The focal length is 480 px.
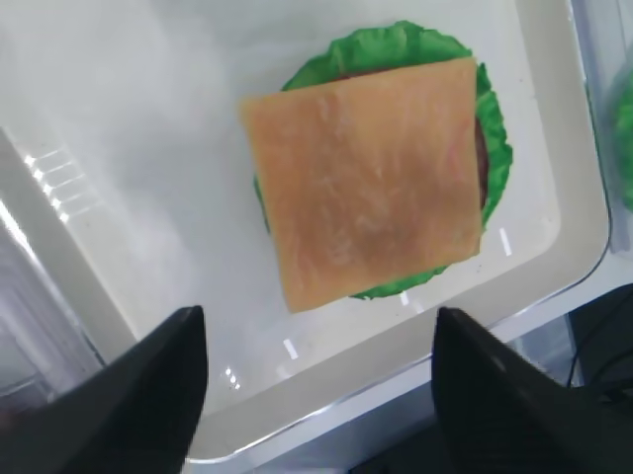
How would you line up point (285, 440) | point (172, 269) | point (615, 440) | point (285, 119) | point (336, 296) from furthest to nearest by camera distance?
1. point (285, 440)
2. point (172, 269)
3. point (336, 296)
4. point (285, 119)
5. point (615, 440)

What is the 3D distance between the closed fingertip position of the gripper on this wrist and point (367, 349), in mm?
149

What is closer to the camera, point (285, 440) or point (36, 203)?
point (36, 203)

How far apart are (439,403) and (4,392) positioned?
0.668 ft

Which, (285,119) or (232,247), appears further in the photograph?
(232,247)

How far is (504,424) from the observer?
0.264 feet

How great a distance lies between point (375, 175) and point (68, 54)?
0.425ft

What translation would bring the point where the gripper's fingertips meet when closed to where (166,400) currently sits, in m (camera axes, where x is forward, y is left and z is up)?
(-0.029, 0.029, -0.007)

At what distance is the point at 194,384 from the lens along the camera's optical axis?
4.23 inches

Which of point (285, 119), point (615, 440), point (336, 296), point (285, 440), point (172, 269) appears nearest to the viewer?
point (615, 440)

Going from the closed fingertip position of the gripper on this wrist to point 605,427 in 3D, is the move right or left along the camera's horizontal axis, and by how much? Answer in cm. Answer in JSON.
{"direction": "right", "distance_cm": 4.0}

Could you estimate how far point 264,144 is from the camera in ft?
0.55

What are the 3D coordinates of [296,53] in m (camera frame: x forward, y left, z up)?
(0.212, 0.009, 0.070)

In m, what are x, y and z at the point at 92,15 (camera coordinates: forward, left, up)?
(0.191, 0.088, 0.078)

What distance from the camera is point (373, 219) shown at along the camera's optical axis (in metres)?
0.19

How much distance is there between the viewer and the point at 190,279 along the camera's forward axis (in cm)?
23.0

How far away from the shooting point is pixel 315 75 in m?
0.19

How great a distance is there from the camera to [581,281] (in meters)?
0.26

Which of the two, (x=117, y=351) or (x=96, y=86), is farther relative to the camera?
(x=117, y=351)

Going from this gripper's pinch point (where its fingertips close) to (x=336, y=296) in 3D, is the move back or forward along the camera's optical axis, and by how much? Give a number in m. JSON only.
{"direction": "forward", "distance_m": 0.072}

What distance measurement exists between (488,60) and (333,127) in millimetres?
108

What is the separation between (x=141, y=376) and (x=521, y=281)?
9.21 inches

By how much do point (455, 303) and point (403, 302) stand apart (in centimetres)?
3.0

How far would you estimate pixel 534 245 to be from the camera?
274mm

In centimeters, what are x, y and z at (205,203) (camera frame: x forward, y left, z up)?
(22.1, 5.1, 0.5)

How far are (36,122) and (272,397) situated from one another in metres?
0.17

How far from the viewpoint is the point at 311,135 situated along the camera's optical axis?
170 millimetres
